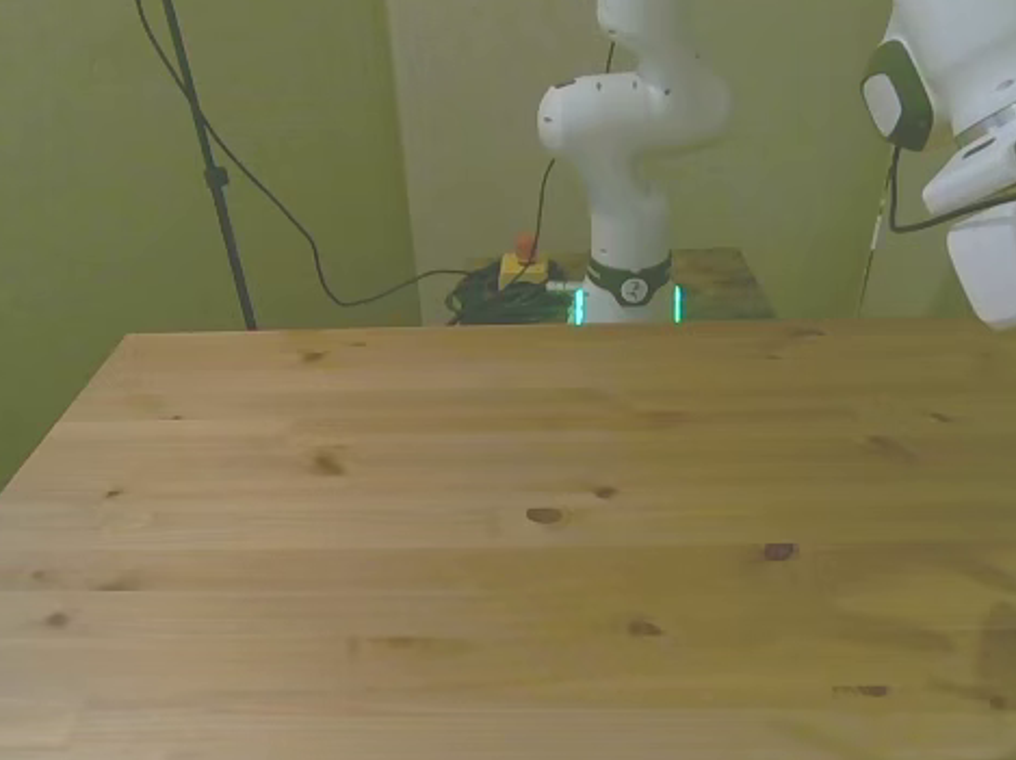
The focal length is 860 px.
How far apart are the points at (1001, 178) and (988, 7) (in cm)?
11.2
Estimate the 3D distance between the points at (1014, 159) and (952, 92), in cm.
8.5
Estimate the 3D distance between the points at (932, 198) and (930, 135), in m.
0.109
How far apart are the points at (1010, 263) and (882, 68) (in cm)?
19.1
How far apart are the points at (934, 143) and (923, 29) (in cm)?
11.2
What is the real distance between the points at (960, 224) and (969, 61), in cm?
10.4
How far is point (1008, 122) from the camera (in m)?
0.531
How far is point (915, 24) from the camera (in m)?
0.564
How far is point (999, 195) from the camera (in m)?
0.511
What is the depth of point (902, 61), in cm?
59.5
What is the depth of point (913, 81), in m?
0.594
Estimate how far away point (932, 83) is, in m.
0.578
